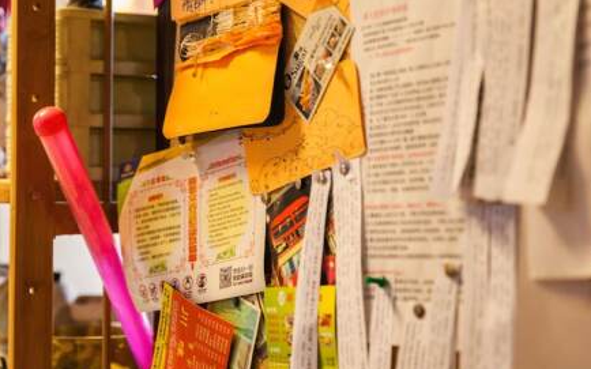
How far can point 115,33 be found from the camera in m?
1.18

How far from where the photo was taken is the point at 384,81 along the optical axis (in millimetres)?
834

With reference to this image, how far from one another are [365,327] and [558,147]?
0.24 metres

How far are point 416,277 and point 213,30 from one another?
1.12 ft

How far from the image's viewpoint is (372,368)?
845mm

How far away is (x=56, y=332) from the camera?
1.35 m

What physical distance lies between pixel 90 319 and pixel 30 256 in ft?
1.01

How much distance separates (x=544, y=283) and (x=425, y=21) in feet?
0.70

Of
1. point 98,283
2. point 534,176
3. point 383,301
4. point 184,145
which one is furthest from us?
point 98,283

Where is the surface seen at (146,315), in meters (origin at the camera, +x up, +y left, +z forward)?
(-0.14, 0.16, 1.18)

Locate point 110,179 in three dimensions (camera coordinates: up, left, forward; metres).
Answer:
(0.01, 0.20, 1.17)

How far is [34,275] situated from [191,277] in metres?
0.17

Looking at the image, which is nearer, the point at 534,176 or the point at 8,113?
the point at 534,176

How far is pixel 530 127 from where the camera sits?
71 cm

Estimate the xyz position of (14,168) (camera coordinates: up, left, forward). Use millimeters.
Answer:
(16, 281, 1069)

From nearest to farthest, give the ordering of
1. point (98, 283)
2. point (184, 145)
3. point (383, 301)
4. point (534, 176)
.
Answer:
point (534, 176), point (383, 301), point (184, 145), point (98, 283)

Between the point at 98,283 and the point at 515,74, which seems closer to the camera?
the point at 515,74

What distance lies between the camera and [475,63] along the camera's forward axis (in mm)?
752

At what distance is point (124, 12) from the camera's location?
3.88 feet

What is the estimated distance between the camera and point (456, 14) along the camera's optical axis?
0.77 metres

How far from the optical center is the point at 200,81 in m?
1.03

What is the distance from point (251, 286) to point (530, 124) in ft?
1.15
